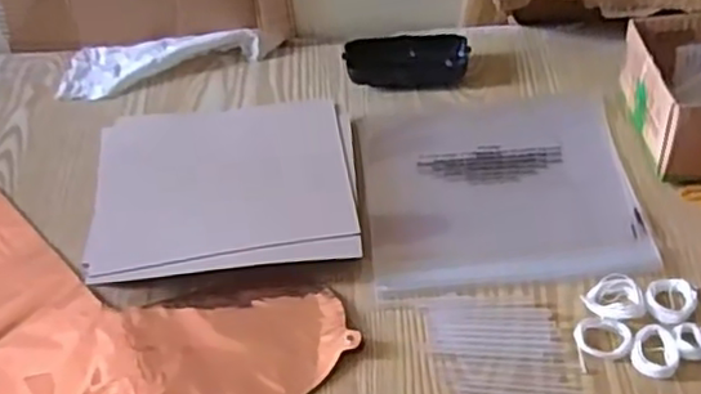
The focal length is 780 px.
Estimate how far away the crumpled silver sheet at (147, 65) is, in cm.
72.7
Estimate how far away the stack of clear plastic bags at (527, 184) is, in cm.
61.1
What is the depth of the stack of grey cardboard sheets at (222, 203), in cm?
60.1
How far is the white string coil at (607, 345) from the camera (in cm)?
49.9
